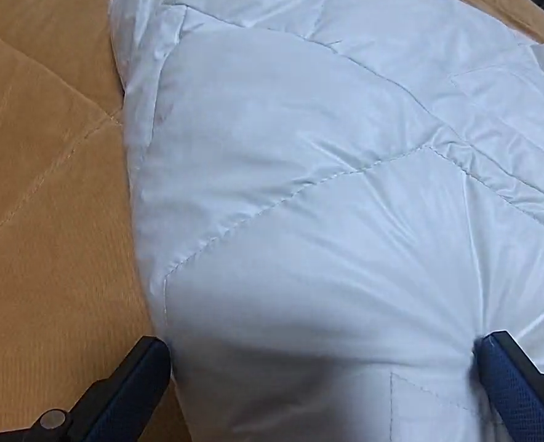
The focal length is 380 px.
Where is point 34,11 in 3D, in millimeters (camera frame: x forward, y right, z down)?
(317, -276, -230)

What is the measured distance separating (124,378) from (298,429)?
50 mm

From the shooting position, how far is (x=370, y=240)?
112 millimetres

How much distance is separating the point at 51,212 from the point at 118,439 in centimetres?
17.6

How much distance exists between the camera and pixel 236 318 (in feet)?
0.35

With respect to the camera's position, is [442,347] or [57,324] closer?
[442,347]

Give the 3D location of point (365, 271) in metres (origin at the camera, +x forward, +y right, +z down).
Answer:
(0.107, 0.027, 0.015)

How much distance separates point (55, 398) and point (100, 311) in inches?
2.12

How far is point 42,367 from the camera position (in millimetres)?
163

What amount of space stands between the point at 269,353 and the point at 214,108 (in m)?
0.09

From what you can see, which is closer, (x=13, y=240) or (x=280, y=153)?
(x=280, y=153)

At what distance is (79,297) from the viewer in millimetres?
187

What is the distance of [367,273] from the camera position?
0.351 feet

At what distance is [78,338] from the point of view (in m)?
0.17

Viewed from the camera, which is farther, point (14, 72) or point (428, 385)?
point (14, 72)

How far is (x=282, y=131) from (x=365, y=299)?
0.07 m

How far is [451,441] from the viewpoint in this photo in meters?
0.09

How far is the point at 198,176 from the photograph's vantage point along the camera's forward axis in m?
0.13

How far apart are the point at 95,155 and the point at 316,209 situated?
0.610ft

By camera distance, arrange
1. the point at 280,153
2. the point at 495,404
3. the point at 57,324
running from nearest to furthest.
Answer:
the point at 495,404 < the point at 280,153 < the point at 57,324

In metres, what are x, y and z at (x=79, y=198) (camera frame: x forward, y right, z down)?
(0.219, -0.123, -0.015)

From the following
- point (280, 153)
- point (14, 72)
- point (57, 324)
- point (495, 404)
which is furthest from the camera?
point (14, 72)

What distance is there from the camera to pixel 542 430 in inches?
2.44
